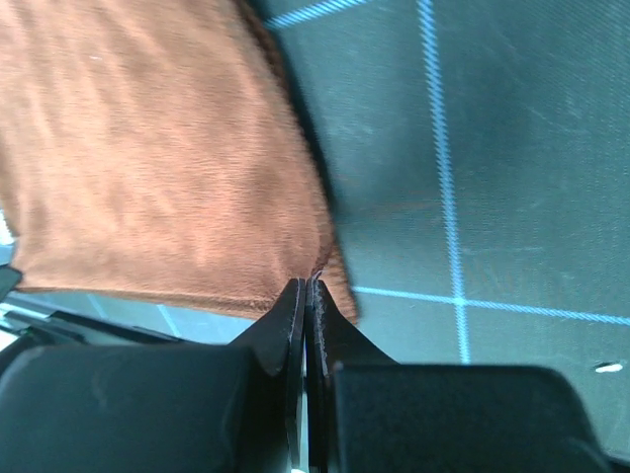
[request] When you look at this photo, can you tell me which of the two, the surface at (372, 255) or the surface at (156, 198), is positioned farther away from the camera that took it?
[reply] the surface at (156, 198)
[request] Say the depth of the surface at (209, 99). A rough figure will do. Write numbers in words.
[reply] one hundred fifty-two millimetres
[request] Distance, the surface at (524, 319) to the surface at (372, 255)? A rough figure will do. Write numbers in words.
[reply] sixty-one millimetres
[request] Quick one: depth of the surface at (479, 287)? A rough figure will do. Write numbers in words.
[reply] one hundred forty-six millimetres
[request] Estimate the camera's range to the surface at (524, 319). A rough figure will do. Write numbers in words.
[reply] one hundred forty-four millimetres
[request] Do you think the surface at (38, 179) or the surface at (422, 43) is closer to the camera?
[reply] the surface at (422, 43)
